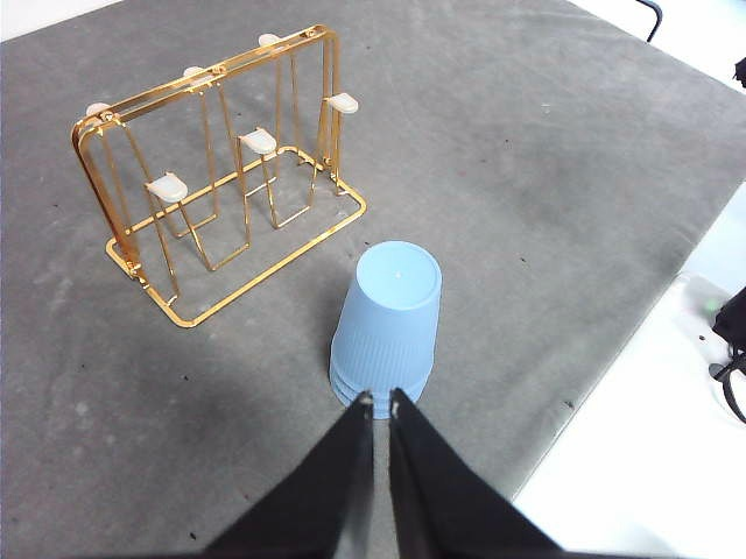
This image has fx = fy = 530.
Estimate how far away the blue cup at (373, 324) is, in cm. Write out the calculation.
Real size: about 7.2 cm
Edges: (341, 314), (434, 343)
Apparent size = sqrt((434 - 341)^2 + (343 - 314)^2) = 97 px
Distance from the camera = focal length * real size / apparent size = 530 * 7.2 / 97 = 39.3 cm
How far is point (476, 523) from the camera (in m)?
0.07
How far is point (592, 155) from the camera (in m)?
0.67
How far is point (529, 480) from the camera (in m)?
0.43
